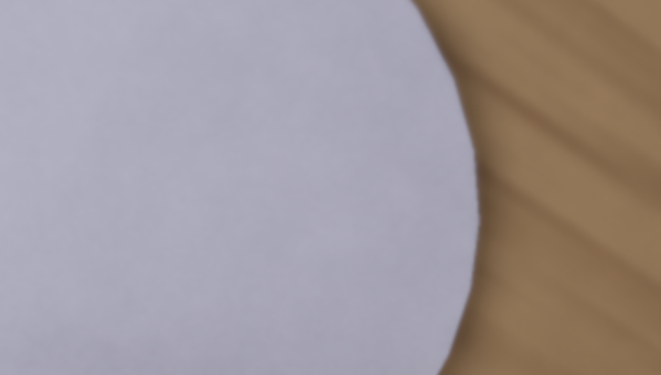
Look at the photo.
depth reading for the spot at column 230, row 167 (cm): 13.7
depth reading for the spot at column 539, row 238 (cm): 15.2
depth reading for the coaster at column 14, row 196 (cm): 13.5
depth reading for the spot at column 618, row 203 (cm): 15.1
